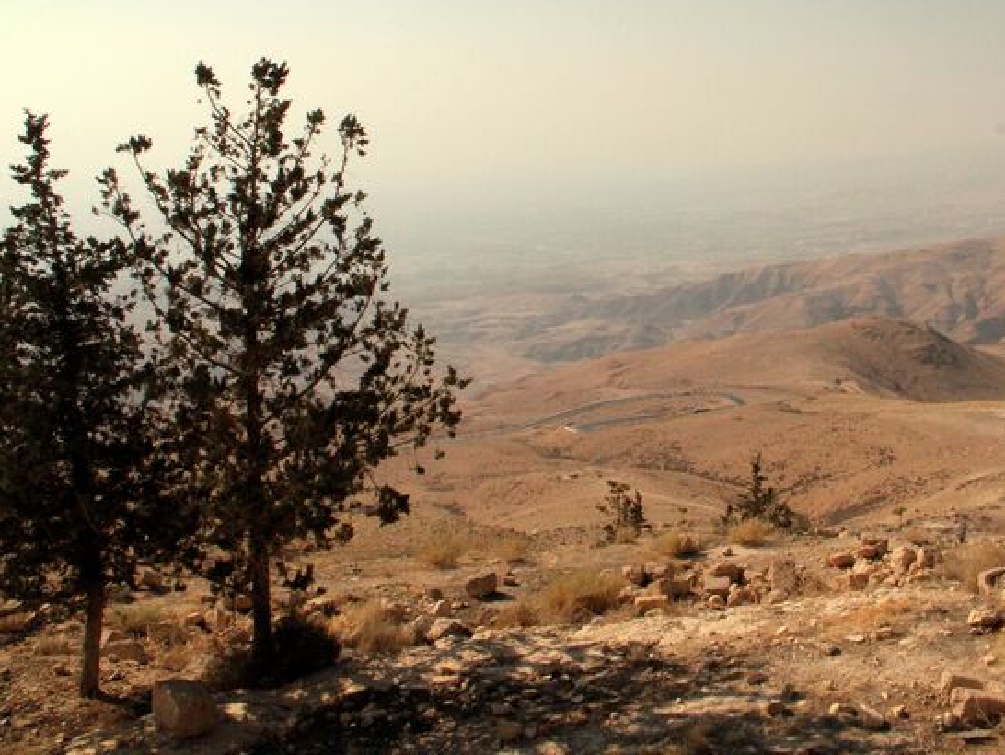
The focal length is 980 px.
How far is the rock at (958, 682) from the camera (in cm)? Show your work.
Endpoints: (940, 696), (982, 681)
True span ≈ 36.4 cm
Span in pixels = √((982 − 940)² + (696 − 681)²) = 45 px
Depth = focal length × true span ÷ span in pixels = 980 × 36.4 ÷ 45 = 792.7 cm
